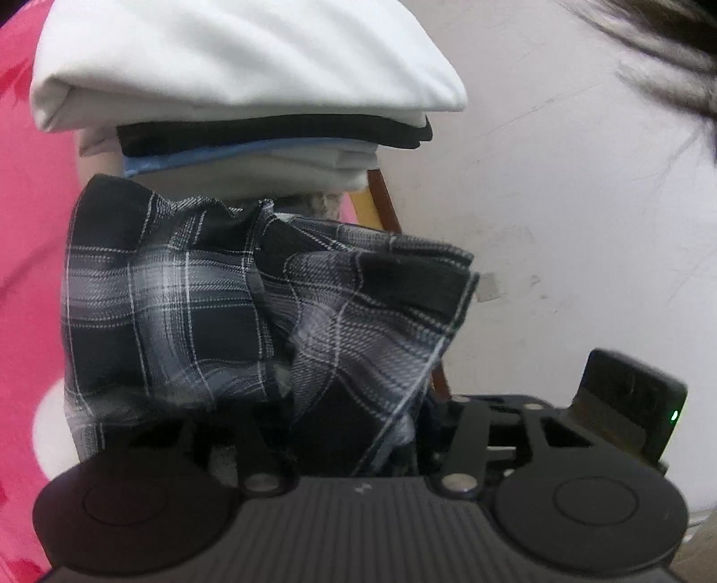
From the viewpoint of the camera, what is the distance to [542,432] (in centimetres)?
7.3

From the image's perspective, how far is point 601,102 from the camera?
2.038ft

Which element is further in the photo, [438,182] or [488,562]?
[438,182]

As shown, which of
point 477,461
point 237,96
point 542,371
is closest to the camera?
point 477,461

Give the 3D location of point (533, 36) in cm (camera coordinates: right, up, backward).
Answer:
(52.3, 80.3, -68.3)

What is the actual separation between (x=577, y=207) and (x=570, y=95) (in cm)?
33.4

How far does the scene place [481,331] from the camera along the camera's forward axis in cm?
109.5

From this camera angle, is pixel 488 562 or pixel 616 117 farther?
pixel 616 117

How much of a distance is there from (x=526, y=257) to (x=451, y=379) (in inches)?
21.51

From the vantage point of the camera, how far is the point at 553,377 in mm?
936

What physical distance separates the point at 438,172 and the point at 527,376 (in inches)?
29.62

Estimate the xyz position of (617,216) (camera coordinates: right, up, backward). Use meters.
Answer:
(0.691, 0.221, -0.690)

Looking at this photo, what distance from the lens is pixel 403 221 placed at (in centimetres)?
119.9

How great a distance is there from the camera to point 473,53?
83.8 centimetres

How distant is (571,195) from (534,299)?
339mm

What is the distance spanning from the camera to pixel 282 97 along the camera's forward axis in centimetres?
13.5

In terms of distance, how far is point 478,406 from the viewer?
94mm
